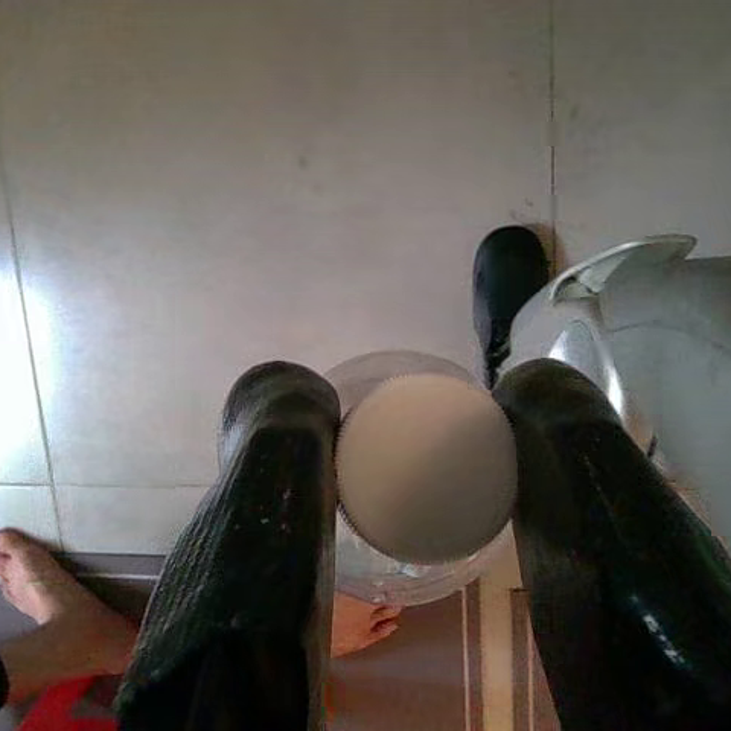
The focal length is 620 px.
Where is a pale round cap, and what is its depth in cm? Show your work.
Position in the image: (425, 450)
Edge pixels: (427, 375), (427, 562)
Size in pixels = 562 − 375 = 187 px
Actual size ≈ 2.6 cm
Depth = focal length × actual size ÷ size in pixels = 620 × 2.6 ÷ 187 = 8.6 cm
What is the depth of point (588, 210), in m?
0.599
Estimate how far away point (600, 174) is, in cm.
59.3
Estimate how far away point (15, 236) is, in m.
0.709
